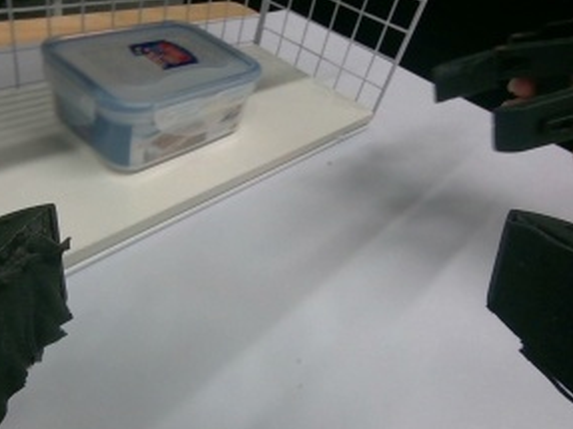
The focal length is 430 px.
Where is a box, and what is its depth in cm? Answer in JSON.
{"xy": [152, 82], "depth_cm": 24.6}
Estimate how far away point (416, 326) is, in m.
0.239
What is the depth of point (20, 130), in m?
0.271
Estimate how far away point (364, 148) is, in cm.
37.4
